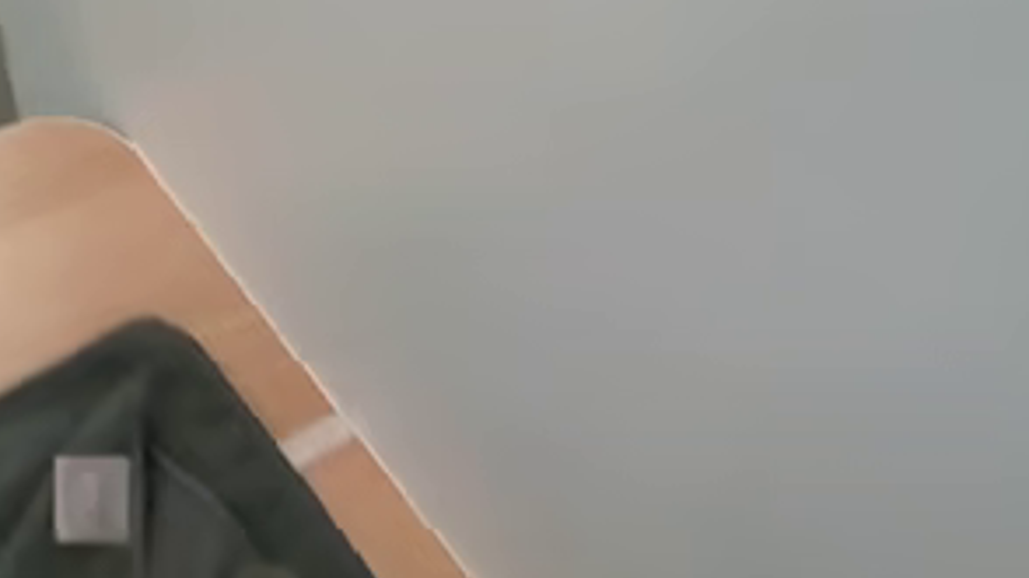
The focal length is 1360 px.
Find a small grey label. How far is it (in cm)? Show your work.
Location: (89, 478)
Edges: (92, 457), (92, 544)
Apparent size = 544 - 457 = 87 px
Actual size ≈ 3.2 cm
Depth = focal length * actual size / apparent size = 1360 * 3.2 / 87 = 50.0 cm
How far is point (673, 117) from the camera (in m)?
0.267
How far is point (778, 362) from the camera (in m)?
0.274
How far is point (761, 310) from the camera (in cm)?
27.2
